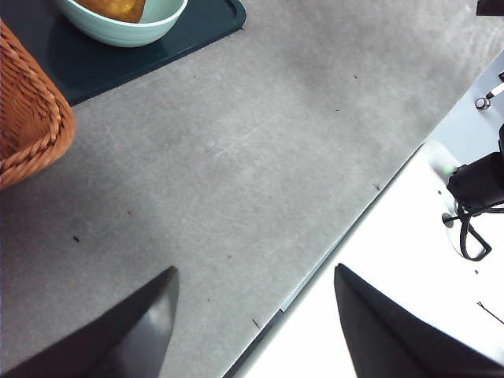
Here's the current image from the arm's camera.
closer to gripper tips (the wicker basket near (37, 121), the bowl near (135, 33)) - The wicker basket
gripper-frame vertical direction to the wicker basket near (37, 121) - Up
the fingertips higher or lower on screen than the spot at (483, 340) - Higher
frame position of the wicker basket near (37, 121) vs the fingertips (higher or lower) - Higher
